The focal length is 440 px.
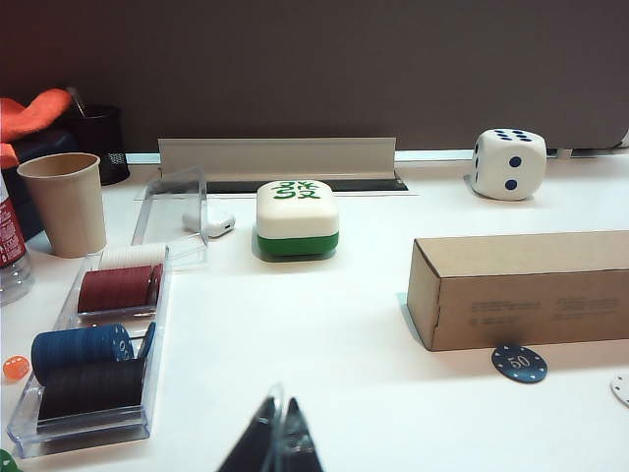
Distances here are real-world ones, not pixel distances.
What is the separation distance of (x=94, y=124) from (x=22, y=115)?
0.09 meters

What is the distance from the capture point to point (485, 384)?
31.7 cm

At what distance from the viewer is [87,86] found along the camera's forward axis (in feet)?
2.15

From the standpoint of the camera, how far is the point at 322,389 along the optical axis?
310 millimetres

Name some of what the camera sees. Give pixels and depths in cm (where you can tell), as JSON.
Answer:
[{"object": "white die", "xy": [508, 162], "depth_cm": 59.6}, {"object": "white-and-green rounded case", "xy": [297, 217], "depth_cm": 44.2}, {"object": "small clear box", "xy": [175, 209]}, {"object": "brown cardboard box", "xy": [526, 288], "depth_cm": 33.0}, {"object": "paper cup", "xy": [65, 202], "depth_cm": 43.8}]

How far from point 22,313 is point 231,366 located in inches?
7.92

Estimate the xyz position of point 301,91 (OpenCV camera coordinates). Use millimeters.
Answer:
(-33, -224, 689)

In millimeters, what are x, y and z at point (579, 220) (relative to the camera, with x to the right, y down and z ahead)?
(322, -21, 564)

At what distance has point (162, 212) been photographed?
0.57 meters

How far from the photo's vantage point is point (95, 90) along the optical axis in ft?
2.17

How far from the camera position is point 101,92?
662 mm

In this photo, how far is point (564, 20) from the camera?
67.1 cm

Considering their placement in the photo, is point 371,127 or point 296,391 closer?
point 296,391

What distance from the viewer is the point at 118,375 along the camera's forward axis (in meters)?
0.27

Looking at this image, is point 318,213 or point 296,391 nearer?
point 296,391

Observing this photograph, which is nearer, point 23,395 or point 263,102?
point 23,395

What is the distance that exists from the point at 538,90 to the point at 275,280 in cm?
56.3

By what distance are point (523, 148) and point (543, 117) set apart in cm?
21.2
